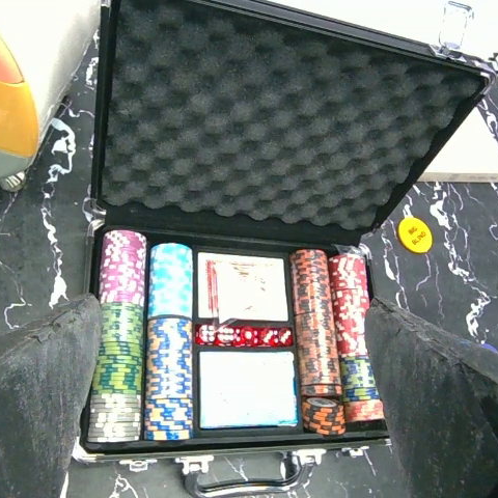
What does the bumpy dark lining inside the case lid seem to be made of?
Foam
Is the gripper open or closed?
It is open.
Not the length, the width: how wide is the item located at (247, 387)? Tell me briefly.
My estimate is 9.2 cm.
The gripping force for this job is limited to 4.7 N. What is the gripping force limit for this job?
4.7 N
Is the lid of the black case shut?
No, the lid is open.
